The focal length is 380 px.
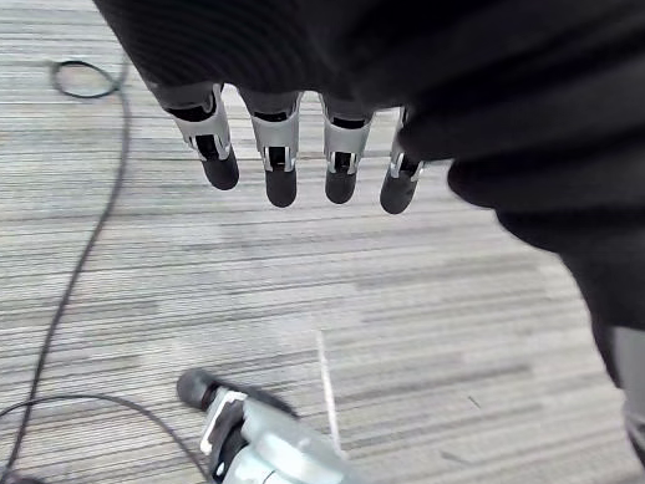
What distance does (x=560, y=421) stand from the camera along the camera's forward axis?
666 mm

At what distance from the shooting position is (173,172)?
0.657 m

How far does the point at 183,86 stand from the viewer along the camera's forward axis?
0.093 meters

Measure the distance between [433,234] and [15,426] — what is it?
70.1 cm

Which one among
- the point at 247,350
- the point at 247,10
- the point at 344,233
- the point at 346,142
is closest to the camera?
the point at 247,10

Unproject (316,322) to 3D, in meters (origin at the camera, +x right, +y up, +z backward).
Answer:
(-0.008, -0.137, -0.634)

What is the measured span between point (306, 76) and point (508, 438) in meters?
0.758

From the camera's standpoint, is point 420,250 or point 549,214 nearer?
point 549,214

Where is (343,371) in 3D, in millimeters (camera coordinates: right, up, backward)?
(35, -215, -619)

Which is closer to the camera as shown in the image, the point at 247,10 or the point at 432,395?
the point at 247,10

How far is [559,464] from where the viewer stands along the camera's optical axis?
0.644m

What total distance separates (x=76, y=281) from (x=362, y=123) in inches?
23.27

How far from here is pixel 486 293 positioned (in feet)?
2.319

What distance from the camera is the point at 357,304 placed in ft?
2.150

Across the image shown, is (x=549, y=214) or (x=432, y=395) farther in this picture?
(x=432, y=395)

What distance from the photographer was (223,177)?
0.191 metres

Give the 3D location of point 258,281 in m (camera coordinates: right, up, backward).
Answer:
(-0.105, -0.067, -0.636)

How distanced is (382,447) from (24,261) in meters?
0.609

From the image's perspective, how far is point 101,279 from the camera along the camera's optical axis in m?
0.594

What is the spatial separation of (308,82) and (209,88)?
0.126 feet

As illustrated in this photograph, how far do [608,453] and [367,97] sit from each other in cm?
91.2

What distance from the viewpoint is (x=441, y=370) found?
650mm

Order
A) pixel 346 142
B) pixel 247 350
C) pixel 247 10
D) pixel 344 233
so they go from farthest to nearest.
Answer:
pixel 344 233 → pixel 247 350 → pixel 346 142 → pixel 247 10
